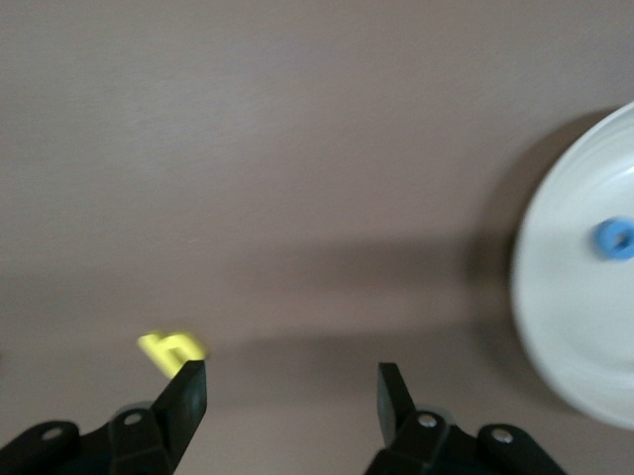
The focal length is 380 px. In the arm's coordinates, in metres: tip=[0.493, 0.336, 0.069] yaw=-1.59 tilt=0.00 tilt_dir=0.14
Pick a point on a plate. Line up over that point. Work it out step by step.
Plate: pixel (571, 287)
Where the gripper would land: (301, 320)
Offset right in the image ≈ 0.167 m
Offset up in the image ≈ 0.020 m
Image right, in the arm's axes = (cos(yaw), sin(yaw)) = (cos(-1.59), sin(-1.59)) = (-0.019, -1.000)
Image up, in the arm's axes = (-sin(yaw), cos(yaw)) = (1.000, -0.019)
Move = offset right * image right + offset up * image up = 0.167 * (-0.019, -1.000) + 0.020 * (1.000, -0.019) = (0.017, -0.167) m
Goal = tip + move = (0.493, 0.336) + (0.017, -0.167) = (0.510, 0.169) m
Length of the move = sqrt(0.017^2 + (-0.167)^2) = 0.168 m
Already lined up (within 0.02 m)? 0.168 >= 0.02, so no
